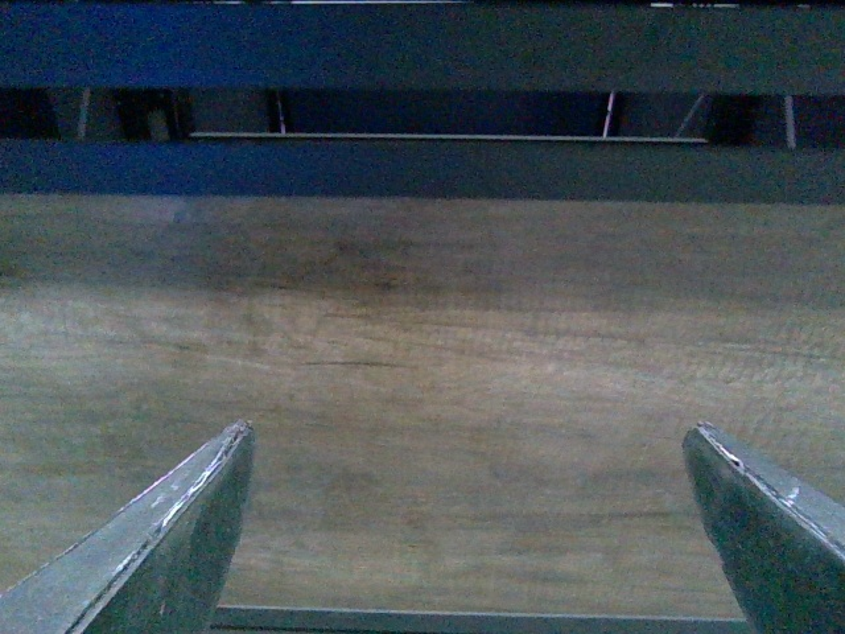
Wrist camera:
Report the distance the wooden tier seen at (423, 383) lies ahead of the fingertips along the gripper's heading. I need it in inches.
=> 7.3 inches
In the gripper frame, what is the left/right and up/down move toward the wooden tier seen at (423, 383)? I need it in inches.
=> left: 0.3 inches / down: 4.8 inches
